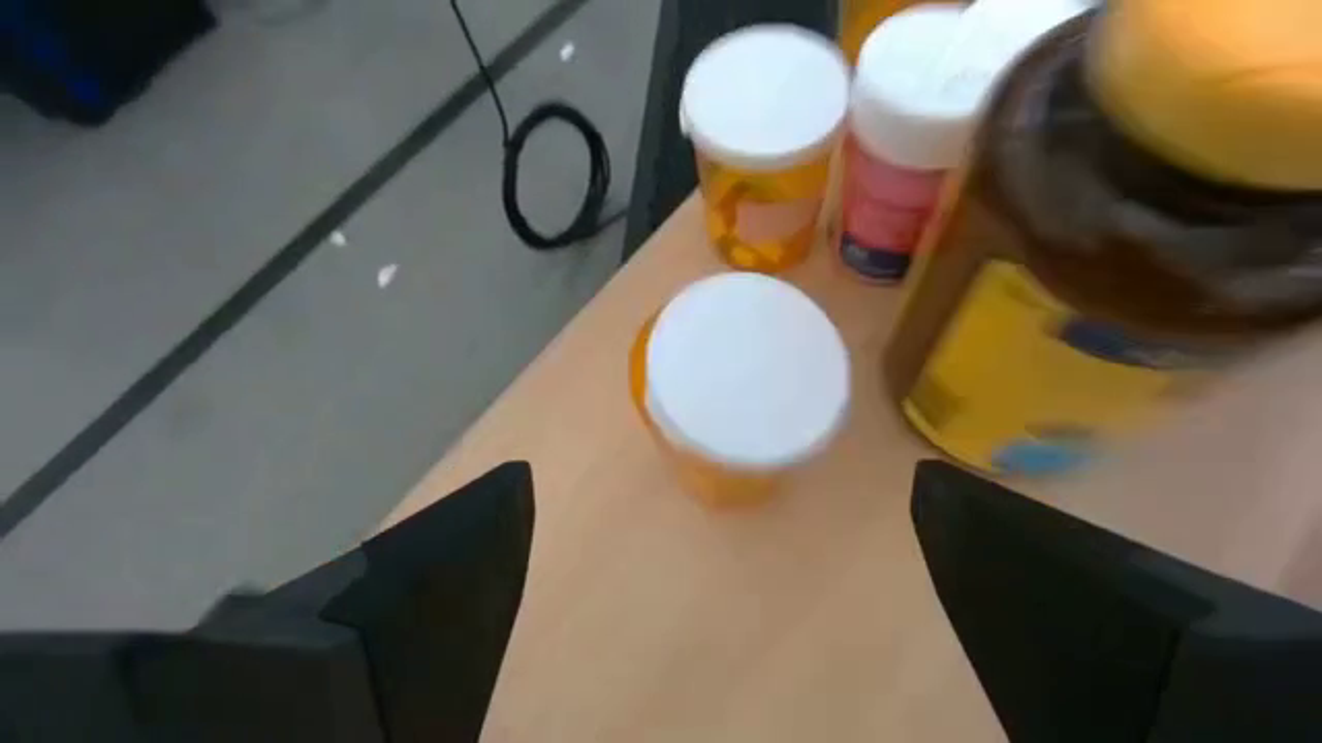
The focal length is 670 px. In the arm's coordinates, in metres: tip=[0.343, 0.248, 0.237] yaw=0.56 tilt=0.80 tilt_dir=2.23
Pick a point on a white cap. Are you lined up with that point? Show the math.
White cap: at (728, 403)
Spot straight below the gripper: (736, 582)
Error right in the picture ≈ 0.000 m
Error up in the picture ≈ 0.027 m
Picture right, in the arm's axes = (cos(yaw), sin(yaw)) = (cos(0.56), sin(0.56)) = (0.847, 0.531)
Picture up, in the arm's axes = (-sin(yaw), cos(yaw)) = (-0.531, 0.847)
Move = error right × picture right + error up × picture up = 0.000 × (0.847, 0.531) + 0.027 × (-0.531, 0.847) = (-0.014, 0.023) m
Goal = tip + move = (0.343, 0.248) + (-0.014, 0.023) = (0.329, 0.271) m
Distance to move = √((-0.014)² + 0.023²) = 0.027 m
Lined up (within 0.02 m)? 0.027 ≥ 0.02, so no
